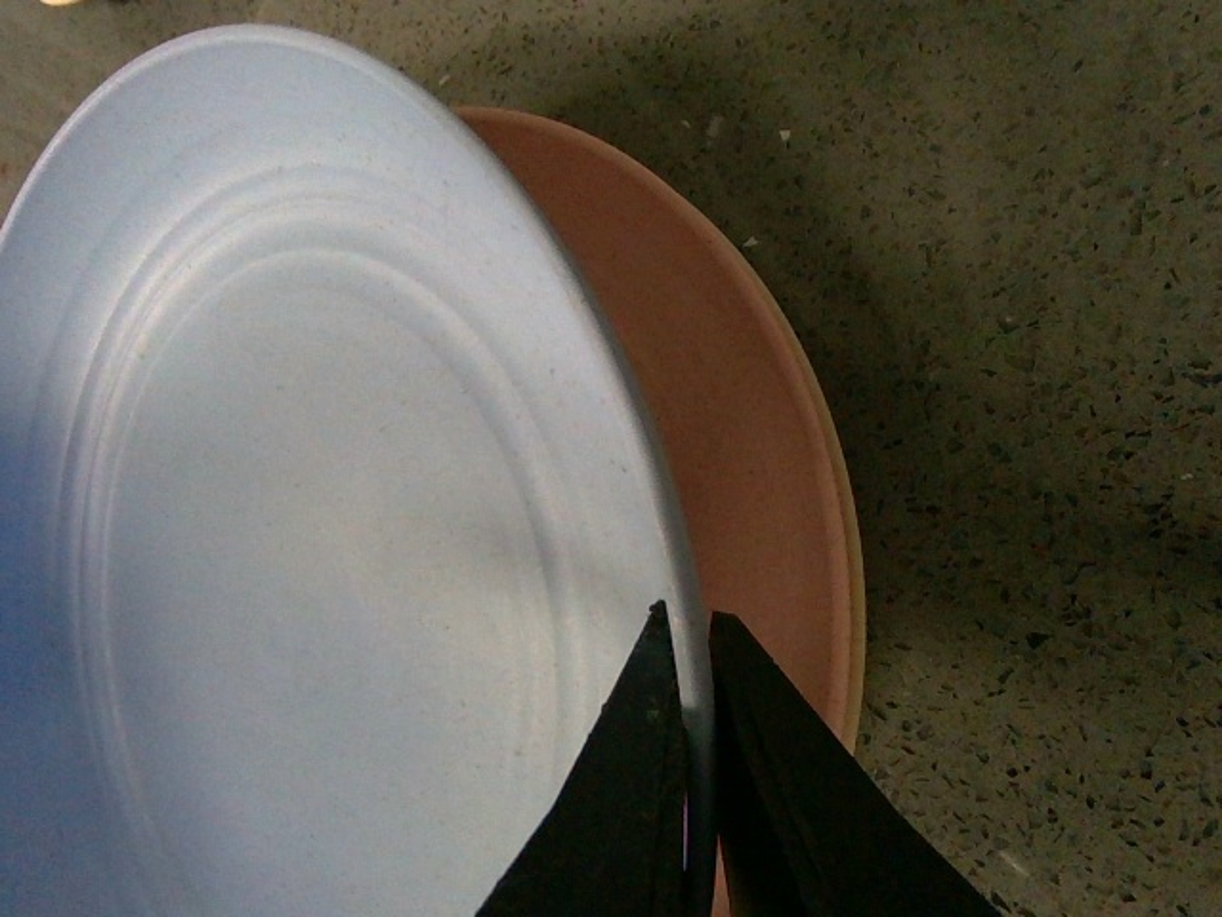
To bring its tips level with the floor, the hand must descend 2.7 inches.
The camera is 6.3 inches above the floor.
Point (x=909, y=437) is 0.0 inches above the floor.
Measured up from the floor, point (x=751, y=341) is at 1.5 inches.
